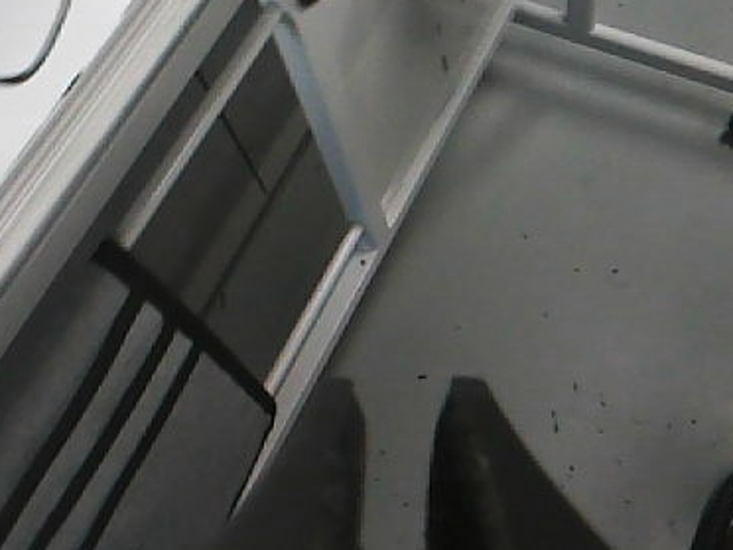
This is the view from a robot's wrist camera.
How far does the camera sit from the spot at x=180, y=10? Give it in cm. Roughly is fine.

34 centimeters, roughly.

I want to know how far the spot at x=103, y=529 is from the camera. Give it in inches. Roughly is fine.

20 inches or so.

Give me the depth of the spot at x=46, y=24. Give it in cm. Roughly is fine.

The depth is 31 centimeters.

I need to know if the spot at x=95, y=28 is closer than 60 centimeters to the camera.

Yes.

